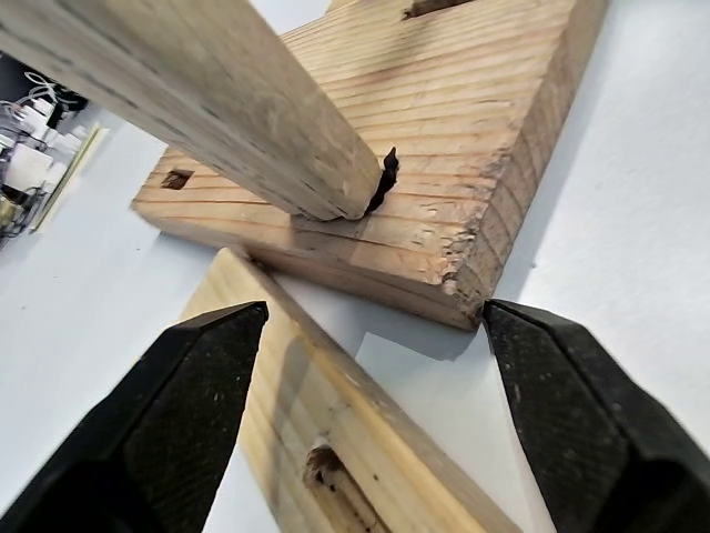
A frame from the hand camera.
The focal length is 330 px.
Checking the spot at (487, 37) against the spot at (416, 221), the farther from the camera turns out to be the spot at (487, 37).
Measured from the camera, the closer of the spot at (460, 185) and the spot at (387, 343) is the spot at (460, 185).
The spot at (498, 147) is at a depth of 0.091 m.
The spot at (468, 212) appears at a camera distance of 0.086 m.
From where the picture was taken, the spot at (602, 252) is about 0.092 m away.
